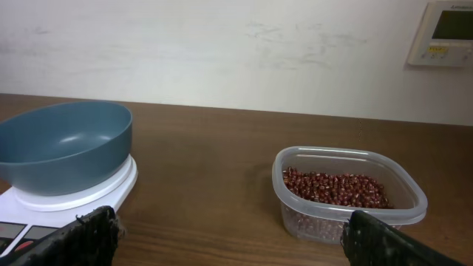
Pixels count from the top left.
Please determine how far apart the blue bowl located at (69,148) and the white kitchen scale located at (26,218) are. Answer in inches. 4.8 inches
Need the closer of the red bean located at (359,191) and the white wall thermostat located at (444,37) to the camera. the red bean
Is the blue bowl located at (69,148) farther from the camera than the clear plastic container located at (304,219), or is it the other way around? the blue bowl
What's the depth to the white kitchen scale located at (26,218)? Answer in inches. 11.0 inches
